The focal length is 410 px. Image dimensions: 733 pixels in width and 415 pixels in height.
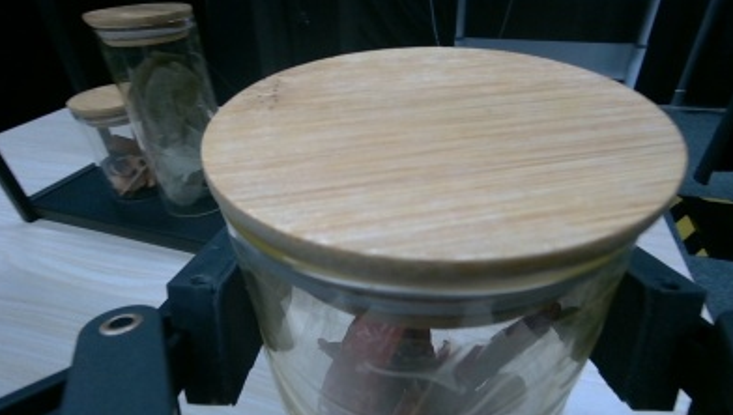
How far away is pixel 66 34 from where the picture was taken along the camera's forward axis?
380 millimetres

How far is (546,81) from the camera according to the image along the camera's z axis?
0.075 meters

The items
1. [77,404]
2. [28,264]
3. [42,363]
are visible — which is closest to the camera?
[77,404]

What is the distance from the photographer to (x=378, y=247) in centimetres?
4.3

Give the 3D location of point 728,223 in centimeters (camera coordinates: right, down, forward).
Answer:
(117.7, 5.2, 128.0)

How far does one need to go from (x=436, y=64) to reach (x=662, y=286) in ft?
0.187

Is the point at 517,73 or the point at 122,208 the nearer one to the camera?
the point at 517,73

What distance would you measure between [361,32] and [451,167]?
2.384 metres

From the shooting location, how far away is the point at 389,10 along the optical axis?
6.805 ft

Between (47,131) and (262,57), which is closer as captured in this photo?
(47,131)

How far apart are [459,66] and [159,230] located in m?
0.321

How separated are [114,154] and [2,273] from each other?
123 mm

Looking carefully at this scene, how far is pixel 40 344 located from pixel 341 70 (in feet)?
0.979

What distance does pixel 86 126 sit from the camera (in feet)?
1.082

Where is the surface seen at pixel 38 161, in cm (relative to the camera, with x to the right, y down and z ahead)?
(-39.0, -5.4, 49.0)

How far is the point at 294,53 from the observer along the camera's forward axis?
5.588ft

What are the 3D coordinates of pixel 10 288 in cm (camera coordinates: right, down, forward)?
(-26.7, 6.1, 31.0)

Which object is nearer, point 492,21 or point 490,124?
point 490,124

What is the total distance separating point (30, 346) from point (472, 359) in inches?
12.62

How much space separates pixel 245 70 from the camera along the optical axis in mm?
1778

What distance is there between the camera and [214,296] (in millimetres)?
65

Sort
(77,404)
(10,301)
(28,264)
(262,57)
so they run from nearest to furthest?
(77,404) < (10,301) < (28,264) < (262,57)

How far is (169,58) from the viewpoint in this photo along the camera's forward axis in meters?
0.285
